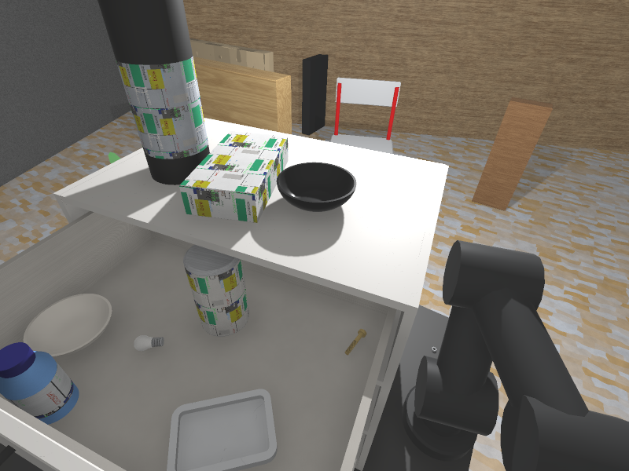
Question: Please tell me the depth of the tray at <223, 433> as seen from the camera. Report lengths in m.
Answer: 0.357 m

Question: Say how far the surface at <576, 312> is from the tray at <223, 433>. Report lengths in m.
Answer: 2.143 m

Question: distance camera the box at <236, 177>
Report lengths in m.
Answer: 0.417 m

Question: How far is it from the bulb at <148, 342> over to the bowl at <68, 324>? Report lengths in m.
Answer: 0.126 m

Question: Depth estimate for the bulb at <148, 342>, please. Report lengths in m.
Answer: 0.425 m

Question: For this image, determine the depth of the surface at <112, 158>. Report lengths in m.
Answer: 0.719 m

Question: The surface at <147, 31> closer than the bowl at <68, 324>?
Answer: Yep

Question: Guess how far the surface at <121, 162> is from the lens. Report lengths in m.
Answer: 0.526 m

